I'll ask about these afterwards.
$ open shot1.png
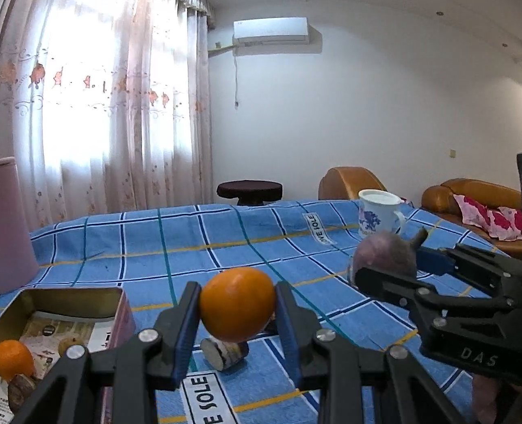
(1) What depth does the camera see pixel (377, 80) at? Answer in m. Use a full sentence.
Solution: The distance from the camera to pixel (377, 80) is 2.24 metres.
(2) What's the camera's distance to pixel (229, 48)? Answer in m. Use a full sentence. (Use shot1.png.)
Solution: The camera sees pixel (229, 48) at a depth of 2.38 metres.
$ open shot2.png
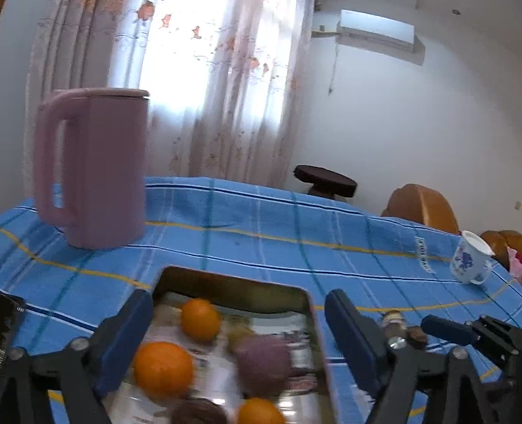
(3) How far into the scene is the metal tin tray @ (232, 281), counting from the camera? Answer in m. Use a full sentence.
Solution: Measured from the camera, the metal tin tray @ (232, 281) is 0.24 metres away.
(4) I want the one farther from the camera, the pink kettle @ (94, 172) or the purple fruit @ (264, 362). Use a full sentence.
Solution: For the pink kettle @ (94, 172) versus the purple fruit @ (264, 362), the deeper object is the pink kettle.
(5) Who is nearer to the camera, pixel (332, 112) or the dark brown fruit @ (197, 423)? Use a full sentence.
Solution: Looking at pixel (332, 112) and the dark brown fruit @ (197, 423), the camera sits closer to the dark brown fruit @ (197, 423).
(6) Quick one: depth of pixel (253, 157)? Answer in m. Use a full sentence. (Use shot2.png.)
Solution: The estimated depth of pixel (253, 157) from the camera is 2.08 metres.
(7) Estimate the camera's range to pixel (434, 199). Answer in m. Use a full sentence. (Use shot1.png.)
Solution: From the look of it, pixel (434, 199) is 2.18 metres from the camera.
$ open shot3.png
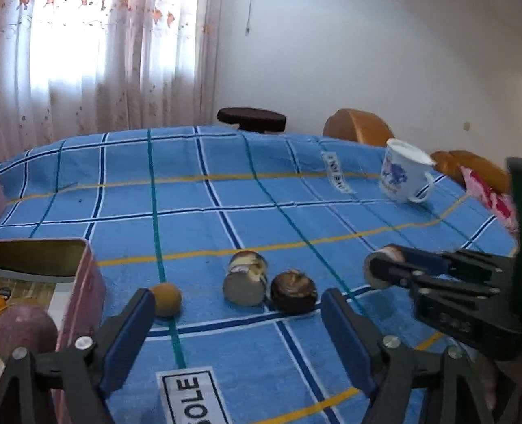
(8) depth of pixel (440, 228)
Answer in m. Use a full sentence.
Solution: The camera is separated from pixel (440, 228) by 0.36 metres.
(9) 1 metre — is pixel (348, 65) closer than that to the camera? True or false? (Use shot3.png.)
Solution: False
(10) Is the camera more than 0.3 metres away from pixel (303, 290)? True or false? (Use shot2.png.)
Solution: False
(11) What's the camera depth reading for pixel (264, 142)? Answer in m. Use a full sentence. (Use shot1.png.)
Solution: The camera is separated from pixel (264, 142) by 2.60 metres.
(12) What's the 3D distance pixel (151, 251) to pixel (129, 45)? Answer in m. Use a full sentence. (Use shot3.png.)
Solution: Pixel (129, 45) lies at a distance from pixel (151, 251) of about 1.39 metres.
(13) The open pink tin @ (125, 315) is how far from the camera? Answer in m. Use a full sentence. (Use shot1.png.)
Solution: The open pink tin @ (125, 315) is at a depth of 0.20 metres.
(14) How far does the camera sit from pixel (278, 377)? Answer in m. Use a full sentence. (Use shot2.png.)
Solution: Looking through the camera, pixel (278, 377) is about 0.15 metres away.
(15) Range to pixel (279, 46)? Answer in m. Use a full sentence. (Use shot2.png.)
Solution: Pixel (279, 46) is at a depth of 1.79 metres.
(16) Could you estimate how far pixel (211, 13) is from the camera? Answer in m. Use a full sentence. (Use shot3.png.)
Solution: Along the camera's viewing axis, pixel (211, 13) is 1.74 metres out.
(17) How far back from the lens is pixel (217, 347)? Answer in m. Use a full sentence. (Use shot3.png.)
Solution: The distance between the lens and pixel (217, 347) is 0.15 metres.
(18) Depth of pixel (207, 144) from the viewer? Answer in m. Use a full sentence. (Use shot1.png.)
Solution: Along the camera's viewing axis, pixel (207, 144) is 2.45 metres out.
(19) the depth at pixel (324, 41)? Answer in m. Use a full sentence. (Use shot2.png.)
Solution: Along the camera's viewing axis, pixel (324, 41) is 2.22 metres out.
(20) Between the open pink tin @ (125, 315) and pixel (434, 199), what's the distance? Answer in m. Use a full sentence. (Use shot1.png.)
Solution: The real-world distance between the open pink tin @ (125, 315) and pixel (434, 199) is approximately 2.82 metres.
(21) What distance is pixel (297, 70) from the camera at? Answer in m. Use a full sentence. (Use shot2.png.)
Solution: From the look of it, pixel (297, 70) is 2.16 metres from the camera.
